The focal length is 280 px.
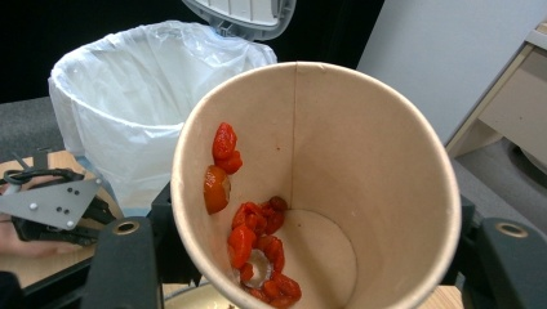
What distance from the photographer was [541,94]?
108.5 cm

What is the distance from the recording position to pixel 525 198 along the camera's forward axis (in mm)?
1411

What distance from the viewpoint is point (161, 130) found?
23.2cm

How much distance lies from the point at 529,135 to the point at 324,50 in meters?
1.013

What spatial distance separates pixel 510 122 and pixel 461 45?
0.400 m

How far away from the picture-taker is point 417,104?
1.529 m

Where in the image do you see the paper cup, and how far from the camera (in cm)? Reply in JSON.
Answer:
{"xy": [360, 179], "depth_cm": 12.4}

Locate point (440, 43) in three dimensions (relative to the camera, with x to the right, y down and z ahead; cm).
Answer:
(79.9, -53.1, 132.4)

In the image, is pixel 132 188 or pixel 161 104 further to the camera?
pixel 161 104

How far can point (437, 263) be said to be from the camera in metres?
0.062

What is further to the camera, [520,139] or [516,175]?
[516,175]

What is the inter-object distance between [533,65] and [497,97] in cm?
16.8

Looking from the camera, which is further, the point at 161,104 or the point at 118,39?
the point at 161,104

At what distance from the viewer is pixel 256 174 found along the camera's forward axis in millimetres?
139

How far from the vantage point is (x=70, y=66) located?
283mm

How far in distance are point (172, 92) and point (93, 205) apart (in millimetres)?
191

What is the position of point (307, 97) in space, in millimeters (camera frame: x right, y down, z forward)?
(14, -23, 112)

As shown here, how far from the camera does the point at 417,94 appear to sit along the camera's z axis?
1.510 m
